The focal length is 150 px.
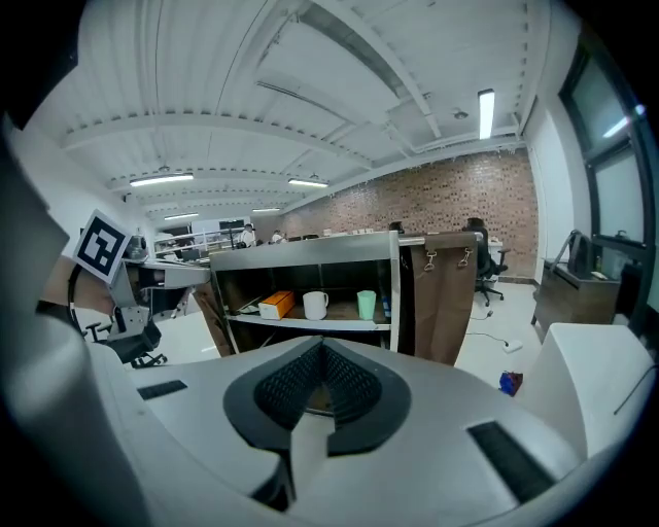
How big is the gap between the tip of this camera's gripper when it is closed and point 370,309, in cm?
46.3

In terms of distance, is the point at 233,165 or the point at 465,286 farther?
the point at 233,165

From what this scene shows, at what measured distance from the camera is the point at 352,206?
4148mm

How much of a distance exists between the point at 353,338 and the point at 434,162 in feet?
12.159

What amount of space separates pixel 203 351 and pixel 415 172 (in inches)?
187.22

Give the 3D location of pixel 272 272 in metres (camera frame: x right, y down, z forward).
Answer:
(-0.378, 0.070, 1.026)

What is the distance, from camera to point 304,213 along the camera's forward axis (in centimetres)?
556.0

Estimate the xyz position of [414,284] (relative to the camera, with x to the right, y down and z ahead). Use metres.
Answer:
(0.272, 0.071, 0.447)

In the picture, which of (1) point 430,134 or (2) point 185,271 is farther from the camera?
(1) point 430,134

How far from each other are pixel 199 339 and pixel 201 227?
4.209m

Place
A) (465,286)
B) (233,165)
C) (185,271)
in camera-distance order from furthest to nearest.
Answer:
(233,165) > (465,286) > (185,271)

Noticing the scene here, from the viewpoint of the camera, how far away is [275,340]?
3.007 feet

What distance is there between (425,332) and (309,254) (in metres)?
0.489

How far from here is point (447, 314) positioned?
1.463 ft

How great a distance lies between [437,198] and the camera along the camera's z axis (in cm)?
271.6

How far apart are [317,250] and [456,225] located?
11.306 ft

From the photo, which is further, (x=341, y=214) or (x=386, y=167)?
(x=341, y=214)

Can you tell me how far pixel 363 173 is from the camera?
3661mm

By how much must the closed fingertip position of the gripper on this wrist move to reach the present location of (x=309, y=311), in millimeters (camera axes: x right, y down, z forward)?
(-62, 133, 460)

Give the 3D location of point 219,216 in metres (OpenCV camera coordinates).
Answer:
(-3.647, -1.538, 4.535)

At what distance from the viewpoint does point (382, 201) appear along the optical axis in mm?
3553

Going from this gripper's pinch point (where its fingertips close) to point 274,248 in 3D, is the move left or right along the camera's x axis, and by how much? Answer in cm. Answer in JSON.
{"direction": "left", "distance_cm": 16.9}

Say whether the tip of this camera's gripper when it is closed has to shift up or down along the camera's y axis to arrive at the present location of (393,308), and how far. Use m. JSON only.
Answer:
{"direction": "down", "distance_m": 0.088}

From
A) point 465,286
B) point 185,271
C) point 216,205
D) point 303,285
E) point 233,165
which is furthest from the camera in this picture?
point 216,205

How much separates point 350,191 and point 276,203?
9.763ft

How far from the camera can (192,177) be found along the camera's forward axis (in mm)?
1967

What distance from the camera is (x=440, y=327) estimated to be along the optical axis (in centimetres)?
46.0
